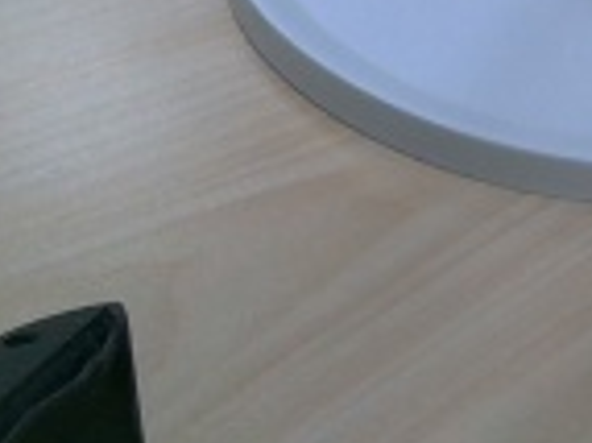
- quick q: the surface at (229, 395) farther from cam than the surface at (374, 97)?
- no
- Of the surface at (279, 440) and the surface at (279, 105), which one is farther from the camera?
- Farther: the surface at (279, 105)
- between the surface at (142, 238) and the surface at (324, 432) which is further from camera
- My answer is the surface at (142, 238).
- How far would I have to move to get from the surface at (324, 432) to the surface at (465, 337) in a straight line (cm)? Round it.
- ~4 cm
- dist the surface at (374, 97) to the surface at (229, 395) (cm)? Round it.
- They're about 8 cm apart.
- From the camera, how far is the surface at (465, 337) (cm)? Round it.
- Depth: 18 cm.
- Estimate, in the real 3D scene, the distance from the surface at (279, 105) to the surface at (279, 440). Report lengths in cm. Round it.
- I'd say 10 cm.
